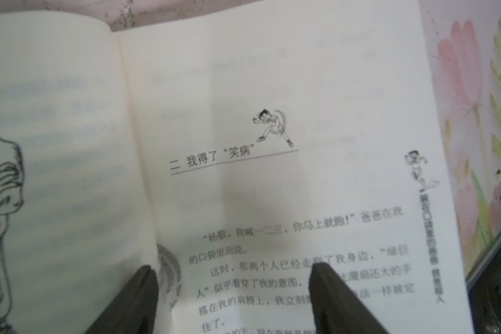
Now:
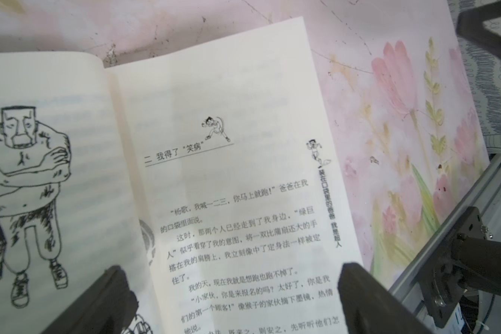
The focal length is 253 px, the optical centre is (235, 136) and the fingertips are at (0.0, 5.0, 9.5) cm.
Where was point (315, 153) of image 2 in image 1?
[417, 170]
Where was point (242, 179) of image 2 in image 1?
[308, 200]
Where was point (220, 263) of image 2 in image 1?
[268, 309]
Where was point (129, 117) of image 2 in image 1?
[148, 104]
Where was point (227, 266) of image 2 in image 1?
[278, 314]
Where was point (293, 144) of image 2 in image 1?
[385, 155]
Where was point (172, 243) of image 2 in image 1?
[204, 278]
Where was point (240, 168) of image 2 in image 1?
[305, 185]
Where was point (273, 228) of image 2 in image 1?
[347, 270]
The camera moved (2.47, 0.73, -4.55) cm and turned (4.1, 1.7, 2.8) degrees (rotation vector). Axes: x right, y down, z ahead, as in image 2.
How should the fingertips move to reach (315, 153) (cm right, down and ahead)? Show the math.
Match in image 1: (417, 170)
Lens distortion: small
Without the rotation = (417, 170) rotated by (-4.1, -1.7, -2.8) degrees = (410, 179)
Shift in x = 410 − 315 = 95 px
Pixels from centre = 410 − 235 = 175 px
Depth = (focal length × move right − pixels from centre × move ahead) / shift = (253 × 2.47 − 175 × (-4.55)) / 95 = (624.91 − (-796.25)) / 95 = 1421.16 / 95 = 15.0 cm
Right of the camera = (x − centre x) × depth / focal length = (315 − 235) × 15.0 / 253 = 4.7 cm
Down from the camera = (y − centre y) × depth / focal length = (153 − 136) × 15.0 / 253 = 1.0 cm
From the fingertips = (right, down, depth) − fingertips = (4.7, 1.0, 15.0) − (0.0, 5.0, 9.5) = (4.7, -4.0, 5.5) cm
If I closed now, would that point be between the fingertips? no
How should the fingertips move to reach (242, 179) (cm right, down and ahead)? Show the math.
Match in image 1: (308, 200)
Lens distortion: small
Without the rotation = (308, 200) rotated by (-4.1, -1.7, -2.8) degrees = (305, 215)
Shift in x = 305 − 242 = 63 px
Pixels from centre = 305 − 235 = 70 px
Depth = (focal length × move right − pixels from centre × move ahead) / shift = (253 × 2.47 − 70 × (-4.55)) / 63 = (624.91 − (-318.5)) / 63 = 943.41 / 63 = 15.0 cm
Right of the camera ≈ 0.4 cm
Down from the camera ≈ 2.4 cm
From the fingertips = (right, down, depth) − fingertips = (0.4, 2.4, 15.0) − (0.0, 5.0, 9.5) = (0.4, -2.6, 5.5) cm
If I closed now, would that point be between the fingertips? no
